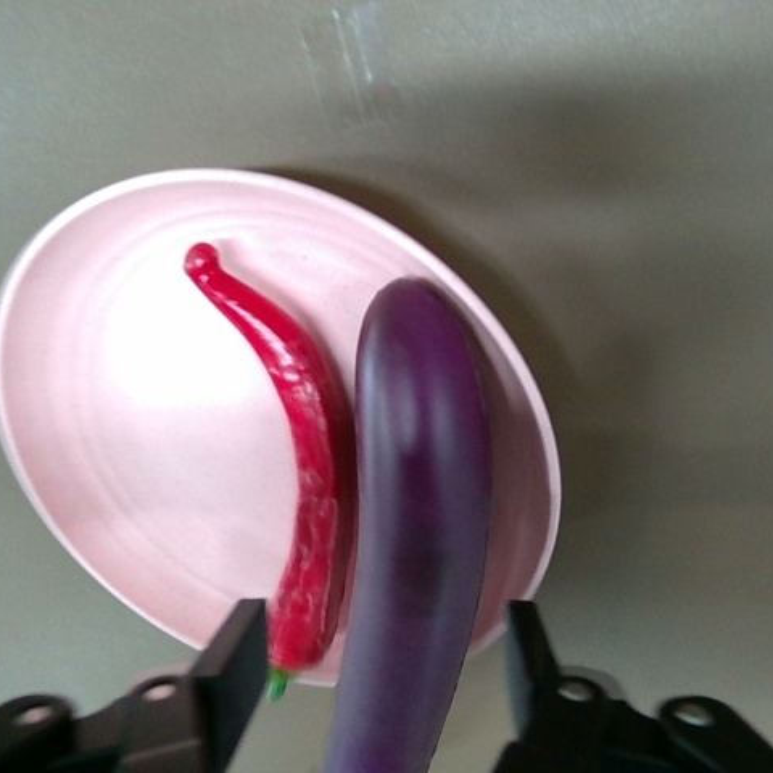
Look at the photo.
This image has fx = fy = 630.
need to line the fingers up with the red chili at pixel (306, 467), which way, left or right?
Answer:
left
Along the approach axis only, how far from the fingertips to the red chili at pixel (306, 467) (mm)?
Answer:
about 45 millimetres
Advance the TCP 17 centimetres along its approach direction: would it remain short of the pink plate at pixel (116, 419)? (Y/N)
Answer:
N
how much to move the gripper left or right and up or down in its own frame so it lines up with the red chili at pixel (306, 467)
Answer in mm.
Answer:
29 millimetres to the left, 34 millimetres up
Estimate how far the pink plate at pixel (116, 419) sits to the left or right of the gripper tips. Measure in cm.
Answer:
10.6 centimetres to the left
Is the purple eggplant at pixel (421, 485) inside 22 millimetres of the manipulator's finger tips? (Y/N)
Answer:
N
